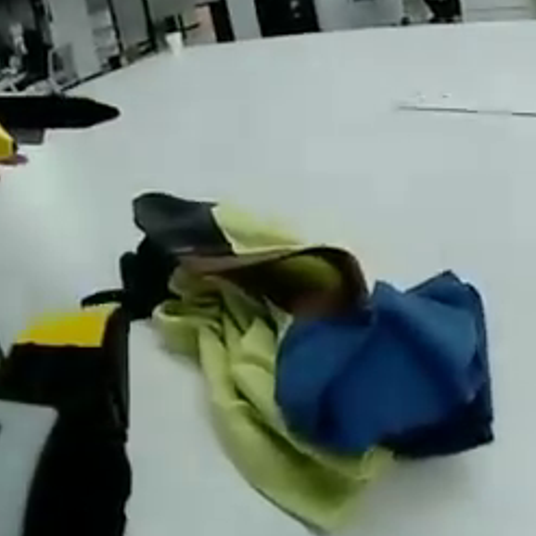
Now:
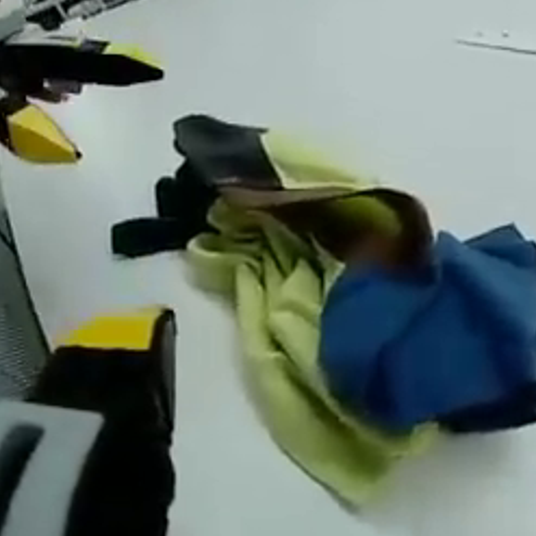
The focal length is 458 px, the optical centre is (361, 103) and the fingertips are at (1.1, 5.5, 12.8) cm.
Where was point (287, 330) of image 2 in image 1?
[248, 381]
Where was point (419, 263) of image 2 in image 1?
[357, 309]
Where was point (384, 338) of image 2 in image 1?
[329, 375]
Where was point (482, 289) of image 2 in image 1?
[419, 329]
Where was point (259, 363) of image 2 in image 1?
[225, 411]
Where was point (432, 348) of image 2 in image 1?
[376, 382]
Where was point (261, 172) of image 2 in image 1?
[213, 240]
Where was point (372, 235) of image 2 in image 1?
[315, 289]
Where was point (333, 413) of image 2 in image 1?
[294, 448]
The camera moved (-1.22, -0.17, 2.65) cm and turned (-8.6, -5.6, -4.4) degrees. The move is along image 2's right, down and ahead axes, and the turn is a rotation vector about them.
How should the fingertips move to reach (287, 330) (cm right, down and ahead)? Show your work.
Match in image 1: (248, 381)
Lens distortion: too large to triangulate
Depth ≈ 19.7 cm
Right of the camera ≈ -3.5 cm
Down from the camera ≈ 10.8 cm
From the fingertips = (right, down, depth) − fingertips = (-3.5, 10.8, 19.7) − (1.1, 5.5, 12.8) = (-4.6, 5.3, 6.9) cm
Between the fingers? no
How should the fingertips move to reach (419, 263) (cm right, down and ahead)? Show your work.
Match in image 1: (357, 309)
Lens distortion: too large to triangulate
Depth ≈ 18.1 cm
Right of the camera ≈ 2.4 cm
Down from the camera ≈ 6.6 cm
From the fingertips = (right, down, depth) − fingertips = (2.4, 6.6, 18.1) − (1.1, 5.5, 12.8) = (1.3, 1.1, 5.3) cm
Between the fingers? no
